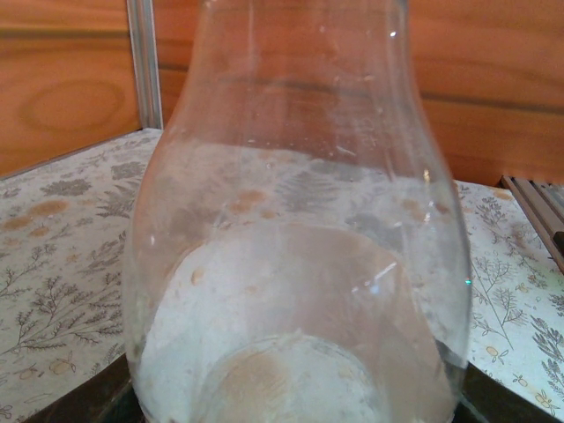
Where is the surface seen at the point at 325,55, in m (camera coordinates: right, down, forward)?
(0.064, -0.231, 0.508)

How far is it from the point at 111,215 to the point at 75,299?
0.145 metres

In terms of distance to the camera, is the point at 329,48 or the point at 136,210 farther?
the point at 329,48

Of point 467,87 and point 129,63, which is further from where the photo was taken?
point 129,63

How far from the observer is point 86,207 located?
1.387 feet

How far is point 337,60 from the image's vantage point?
0.509 metres

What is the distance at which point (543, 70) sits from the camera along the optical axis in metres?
0.530

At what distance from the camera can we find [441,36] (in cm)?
54.9

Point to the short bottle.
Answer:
(295, 264)

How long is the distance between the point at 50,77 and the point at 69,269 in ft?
1.345

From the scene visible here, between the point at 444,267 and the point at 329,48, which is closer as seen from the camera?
the point at 444,267

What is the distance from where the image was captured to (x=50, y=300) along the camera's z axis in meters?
0.283

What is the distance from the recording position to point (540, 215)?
484 mm

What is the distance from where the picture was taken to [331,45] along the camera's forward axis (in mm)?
511

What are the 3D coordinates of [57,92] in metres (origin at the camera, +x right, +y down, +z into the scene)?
(-0.383, -0.201, 0.579)

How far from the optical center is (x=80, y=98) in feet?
2.043

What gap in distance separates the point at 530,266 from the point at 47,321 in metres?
0.468

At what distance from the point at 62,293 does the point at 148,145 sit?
1.309 ft
